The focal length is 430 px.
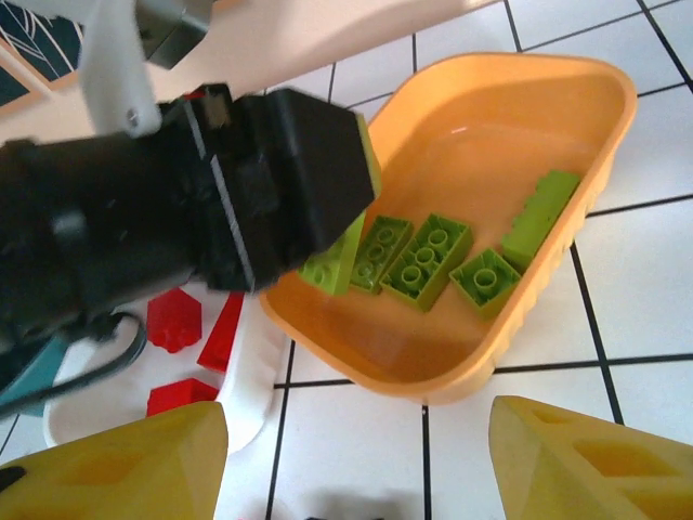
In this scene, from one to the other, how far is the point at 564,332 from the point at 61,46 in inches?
25.70

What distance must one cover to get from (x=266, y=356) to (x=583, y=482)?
0.247 m

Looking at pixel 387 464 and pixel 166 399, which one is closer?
pixel 387 464

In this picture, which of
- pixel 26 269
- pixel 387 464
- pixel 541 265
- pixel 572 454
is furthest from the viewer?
pixel 387 464

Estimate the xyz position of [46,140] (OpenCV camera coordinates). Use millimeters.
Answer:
(-477, -197, 673)

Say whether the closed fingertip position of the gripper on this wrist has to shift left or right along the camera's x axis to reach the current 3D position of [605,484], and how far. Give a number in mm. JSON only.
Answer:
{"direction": "right", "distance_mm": 33}

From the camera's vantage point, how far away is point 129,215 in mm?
123

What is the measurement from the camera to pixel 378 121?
0.318 meters

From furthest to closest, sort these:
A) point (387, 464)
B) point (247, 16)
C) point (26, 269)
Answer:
1. point (247, 16)
2. point (387, 464)
3. point (26, 269)

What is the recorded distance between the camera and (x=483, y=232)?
30.2 cm

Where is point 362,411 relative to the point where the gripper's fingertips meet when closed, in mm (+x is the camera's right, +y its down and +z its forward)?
(8, 59, 179)

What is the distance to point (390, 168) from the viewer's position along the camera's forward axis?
1.122 feet

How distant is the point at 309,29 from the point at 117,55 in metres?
0.427

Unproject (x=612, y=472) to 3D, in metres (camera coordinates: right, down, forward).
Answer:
(0.044, 0.035, 0.071)

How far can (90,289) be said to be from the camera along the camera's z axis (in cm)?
11.8

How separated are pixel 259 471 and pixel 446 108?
1.000ft

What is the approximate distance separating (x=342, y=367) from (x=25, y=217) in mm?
153

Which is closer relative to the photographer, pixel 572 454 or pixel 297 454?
pixel 572 454

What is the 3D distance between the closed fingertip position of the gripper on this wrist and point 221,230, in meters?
0.073

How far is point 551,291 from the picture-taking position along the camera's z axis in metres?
0.263

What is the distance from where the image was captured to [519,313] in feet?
0.715

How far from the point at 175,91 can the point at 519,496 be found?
2.078 ft

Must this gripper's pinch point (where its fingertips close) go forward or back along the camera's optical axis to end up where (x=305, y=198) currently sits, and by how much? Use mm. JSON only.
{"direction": "forward", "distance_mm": 55}

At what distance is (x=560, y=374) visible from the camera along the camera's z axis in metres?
0.237

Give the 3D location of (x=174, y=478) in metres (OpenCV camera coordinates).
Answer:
(-0.028, 0.034, 0.068)

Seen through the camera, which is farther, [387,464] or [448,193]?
[448,193]

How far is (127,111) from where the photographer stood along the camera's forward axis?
13.4 cm
